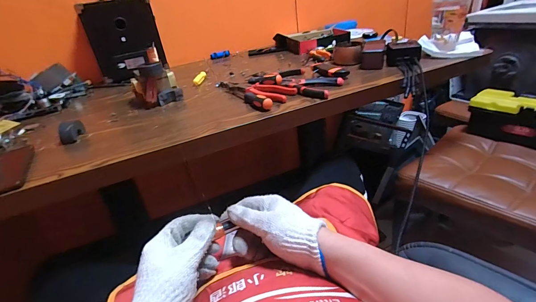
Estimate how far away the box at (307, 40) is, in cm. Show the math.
Edges: (274, 44), (350, 38)
True span across the line of sight ≈ 28.0 cm
Apparent span = √((350 − 274)² + (44 − 38)²) = 76 px
Focal length ≈ 290 px
Depth = focal length × true span / apparent span = 290 × 28.0 / 76 = 106.8 cm
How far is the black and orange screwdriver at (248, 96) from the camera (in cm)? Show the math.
Edges: (216, 83), (271, 107)
True span across the line of sight ≈ 14.4 cm
Apparent span = √((271 − 216)² + (107 − 83)²) = 60 px
Depth = focal length × true span / apparent span = 290 × 14.4 / 60 = 69.6 cm
